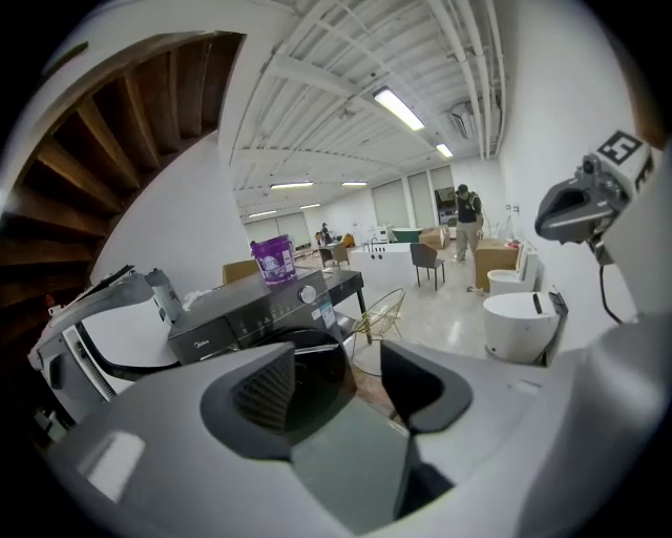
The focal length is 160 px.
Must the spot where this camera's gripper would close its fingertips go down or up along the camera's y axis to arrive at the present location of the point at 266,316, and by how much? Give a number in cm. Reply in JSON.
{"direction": "down", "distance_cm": 10.8}

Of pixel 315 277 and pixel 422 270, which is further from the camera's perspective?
pixel 422 270

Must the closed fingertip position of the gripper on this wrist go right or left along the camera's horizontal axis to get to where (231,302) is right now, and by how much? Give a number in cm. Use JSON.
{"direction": "left", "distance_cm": 38.3}

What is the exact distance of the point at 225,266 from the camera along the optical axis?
44.83 inches

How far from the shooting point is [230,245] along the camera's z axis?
1.531 m

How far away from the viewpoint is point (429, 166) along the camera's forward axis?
13.491 feet

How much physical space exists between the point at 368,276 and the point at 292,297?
123.61 inches

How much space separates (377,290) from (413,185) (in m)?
3.869

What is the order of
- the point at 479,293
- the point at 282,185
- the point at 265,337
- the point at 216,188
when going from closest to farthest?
the point at 265,337 → the point at 216,188 → the point at 479,293 → the point at 282,185

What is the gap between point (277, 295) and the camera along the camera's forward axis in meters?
0.505

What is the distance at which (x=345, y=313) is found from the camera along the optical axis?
2.260 m

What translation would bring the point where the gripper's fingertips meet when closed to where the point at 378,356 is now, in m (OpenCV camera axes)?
(0.381, 0.837, 1.316)

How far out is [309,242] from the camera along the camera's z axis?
5.514m

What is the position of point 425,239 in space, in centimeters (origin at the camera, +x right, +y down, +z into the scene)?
(257.0, -84.6, 432.2)

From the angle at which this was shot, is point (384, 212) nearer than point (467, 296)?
No

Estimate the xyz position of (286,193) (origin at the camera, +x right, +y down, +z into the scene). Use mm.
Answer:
(-1590, -2201, 4334)

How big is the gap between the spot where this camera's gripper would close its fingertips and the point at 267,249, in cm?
53.2

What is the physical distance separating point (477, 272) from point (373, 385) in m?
2.051

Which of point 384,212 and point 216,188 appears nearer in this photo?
point 216,188

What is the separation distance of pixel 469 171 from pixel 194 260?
6.246m

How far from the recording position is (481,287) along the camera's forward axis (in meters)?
1.792

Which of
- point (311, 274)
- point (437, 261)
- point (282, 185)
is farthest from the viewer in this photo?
point (282, 185)

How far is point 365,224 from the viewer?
5.241 m

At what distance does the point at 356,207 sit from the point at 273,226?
9.472 feet

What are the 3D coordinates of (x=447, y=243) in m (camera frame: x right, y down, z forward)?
(3.269, -0.730, 4.193)

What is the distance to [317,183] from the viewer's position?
439.8cm

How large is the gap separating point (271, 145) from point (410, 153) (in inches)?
133.95
